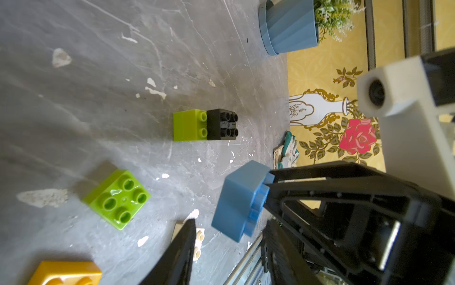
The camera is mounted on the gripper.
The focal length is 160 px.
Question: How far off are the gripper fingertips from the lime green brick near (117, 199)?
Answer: Approx. 3 inches.

